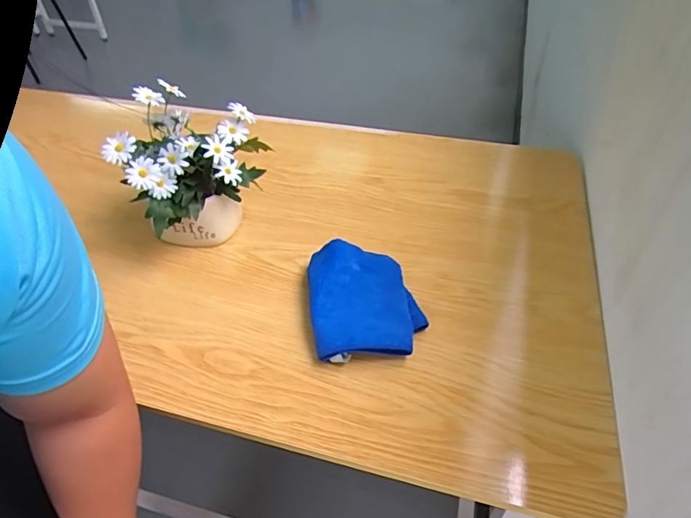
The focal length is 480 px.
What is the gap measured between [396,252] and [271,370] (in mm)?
228

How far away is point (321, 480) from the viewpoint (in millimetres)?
1059

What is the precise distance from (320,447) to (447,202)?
0.395 meters

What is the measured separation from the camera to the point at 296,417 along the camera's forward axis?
45.3 centimetres

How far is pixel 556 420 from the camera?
0.444 metres

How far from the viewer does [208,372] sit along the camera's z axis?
49.2 cm

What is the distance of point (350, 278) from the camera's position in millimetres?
540

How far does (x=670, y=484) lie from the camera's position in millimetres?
321

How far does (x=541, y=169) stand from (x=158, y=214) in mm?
552

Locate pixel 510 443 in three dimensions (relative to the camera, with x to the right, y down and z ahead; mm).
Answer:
(149, 166, 429)

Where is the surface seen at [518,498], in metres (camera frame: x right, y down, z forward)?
(0.143, 0.198, 0.394)

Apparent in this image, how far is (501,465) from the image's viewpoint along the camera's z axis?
41.3 cm

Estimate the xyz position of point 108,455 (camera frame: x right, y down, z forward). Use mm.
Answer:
(-189, 157, 381)

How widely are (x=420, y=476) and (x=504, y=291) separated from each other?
244 mm

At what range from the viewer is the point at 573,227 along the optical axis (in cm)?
64.4

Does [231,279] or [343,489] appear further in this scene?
[343,489]

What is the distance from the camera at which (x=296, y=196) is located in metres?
0.714

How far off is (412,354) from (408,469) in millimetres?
118

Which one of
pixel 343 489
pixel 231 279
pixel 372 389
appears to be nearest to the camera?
pixel 372 389

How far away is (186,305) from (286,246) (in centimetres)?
14.9

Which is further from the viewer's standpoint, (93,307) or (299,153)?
(299,153)

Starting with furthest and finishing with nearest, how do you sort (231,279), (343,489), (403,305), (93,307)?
(343,489)
(231,279)
(403,305)
(93,307)

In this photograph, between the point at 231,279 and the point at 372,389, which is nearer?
the point at 372,389
